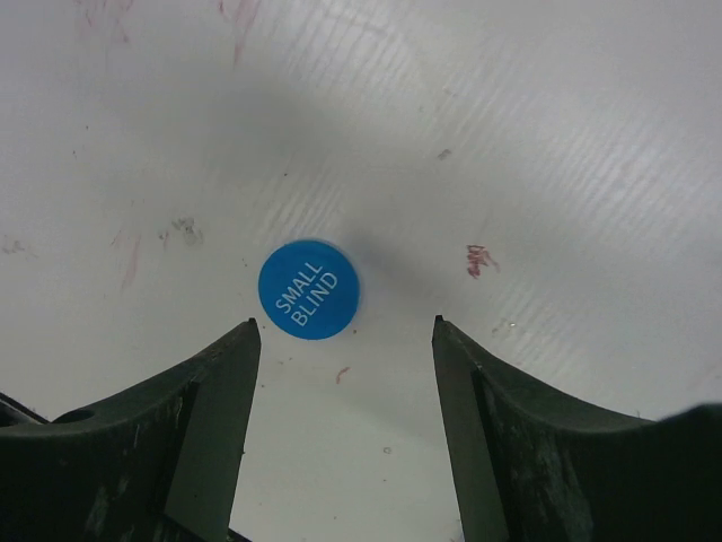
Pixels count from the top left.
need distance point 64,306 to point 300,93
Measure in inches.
7.1
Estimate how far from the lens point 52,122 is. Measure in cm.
21.3
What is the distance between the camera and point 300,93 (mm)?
190
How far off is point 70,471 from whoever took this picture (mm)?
53
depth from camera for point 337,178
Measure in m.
0.199
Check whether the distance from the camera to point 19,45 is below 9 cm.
no
